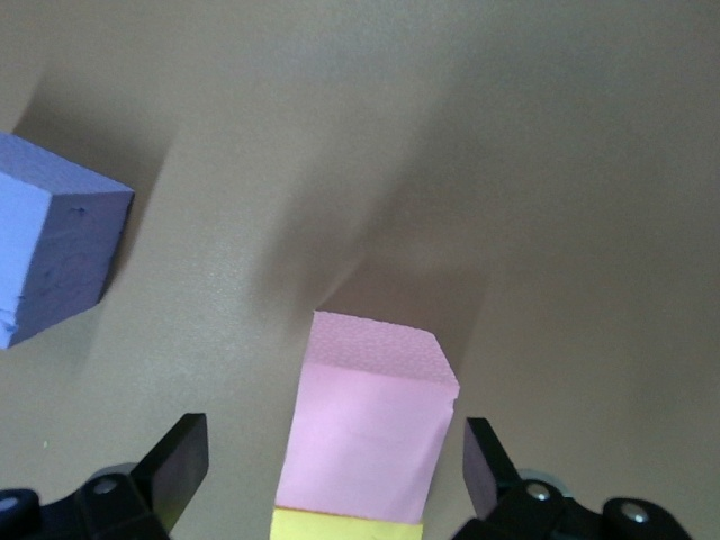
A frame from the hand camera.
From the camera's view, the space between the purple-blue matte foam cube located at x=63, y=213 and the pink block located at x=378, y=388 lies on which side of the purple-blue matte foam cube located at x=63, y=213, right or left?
right
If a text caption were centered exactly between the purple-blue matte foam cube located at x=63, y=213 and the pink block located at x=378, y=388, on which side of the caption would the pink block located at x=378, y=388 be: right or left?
right
